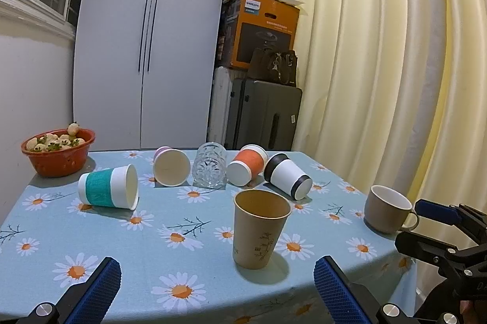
Which sideways nudge to the tan paper cup at pixel (x=259, y=229) is the risky one with the beige ceramic mug nearby, right or left from the camera's view?
Right
Approaching the beige ceramic mug to sweep it over to the teal-sleeved cup at pixel (x=109, y=188): come at it from the left or right, in camera terms?
Right
In a horizontally flipped, selfie-style version of this photo, is the teal-sleeved cup at pixel (x=109, y=188) on the right or left?
Right
To stop the pink cup at pixel (x=170, y=165) from being pushed sideways into the black-banded white cup at pixel (x=287, y=175), which side of the pink cup at pixel (x=170, y=165) should a stopper go on, right or left, as the camera sees it?
Right
If a cover slid in from the right edge of the image, would the pink cup at pixel (x=170, y=165) be hidden after or before the tan paper cup at pixel (x=259, y=229)?
After
